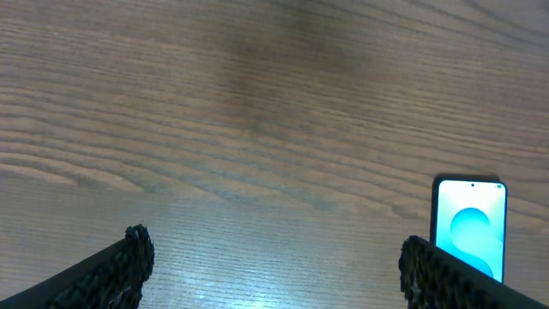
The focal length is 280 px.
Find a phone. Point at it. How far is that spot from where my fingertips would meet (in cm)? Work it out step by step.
Where the fingertips would meet: pixel (273, 253), depth ≈ 9.5 cm
Phone: pixel (469, 196), depth ≈ 27.6 cm
Ahead = object depth − fingertip depth = 27.6 − 9.5 = 18.1 cm
Right of the fingertips ≈ 19.4 cm
Down from the fingertips ≈ 0.9 cm
Straight-line distance = √(ahead² + right² + down²) = √(18.1² + 19.4² + 0.9²) = 26.5 cm
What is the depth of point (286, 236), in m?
0.270
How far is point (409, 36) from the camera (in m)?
0.285
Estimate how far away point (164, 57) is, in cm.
26.4
